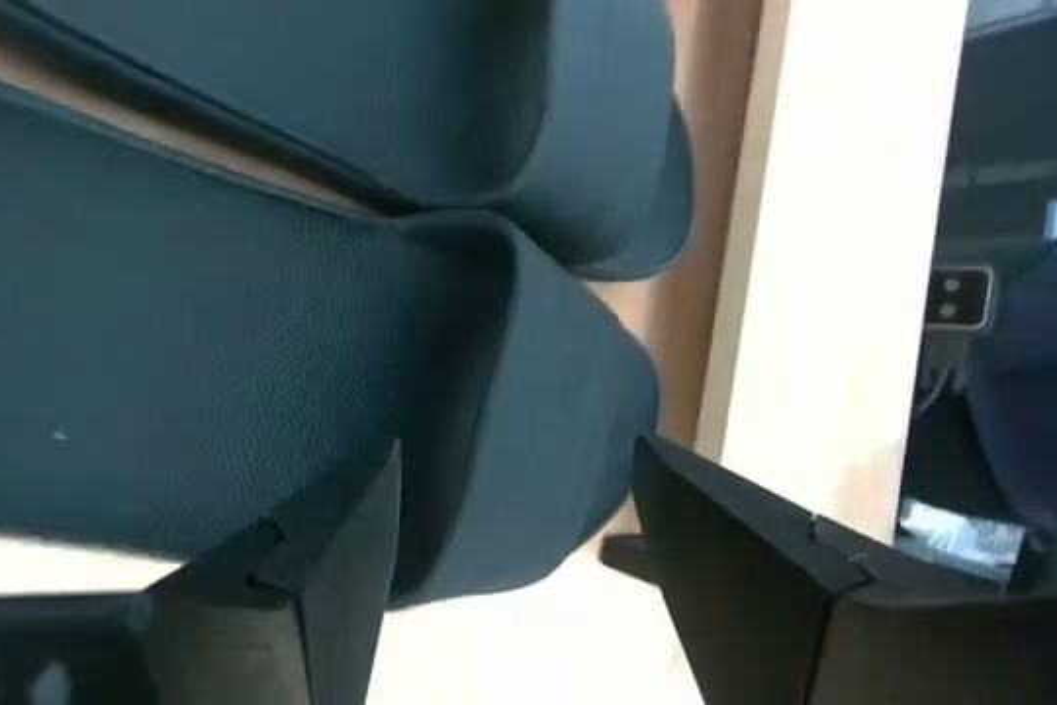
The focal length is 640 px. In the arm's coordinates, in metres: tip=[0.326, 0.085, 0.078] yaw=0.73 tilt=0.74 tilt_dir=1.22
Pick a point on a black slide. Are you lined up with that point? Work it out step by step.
Black slide: pixel (447, 104)
Where the gripper would land if lowered straight down: (420, 446)
Offset right in the image ≈ 0.020 m
Offset up in the image ≈ 0.080 m
Image right, in the arm's axes = (cos(yaw), sin(yaw)) = (cos(0.73), sin(0.73)) = (0.745, 0.667)
Image up, in the arm's axes = (-sin(yaw), cos(yaw)) = (-0.667, 0.745)
Move = offset right × image right + offset up × image up = 0.020 × (0.745, 0.667) + 0.080 × (-0.667, 0.745) = (-0.038, 0.073) m
Goal = tip + move = (0.326, 0.085) + (-0.038, 0.073) = (0.288, 0.158) m
Distance to move = √((-0.038)² + 0.073²) = 0.082 m
Lined up (within 0.02 m)? 0.082 ≥ 0.02, so no
